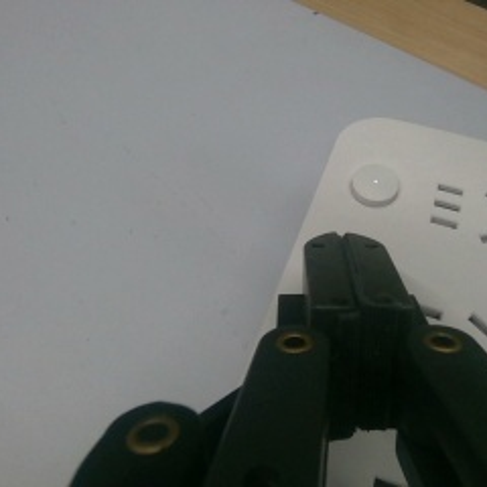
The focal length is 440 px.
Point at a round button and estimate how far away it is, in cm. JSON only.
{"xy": [374, 183], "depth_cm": 13.2}
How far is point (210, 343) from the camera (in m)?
0.14
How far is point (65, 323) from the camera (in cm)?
14.3
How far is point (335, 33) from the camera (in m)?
0.23
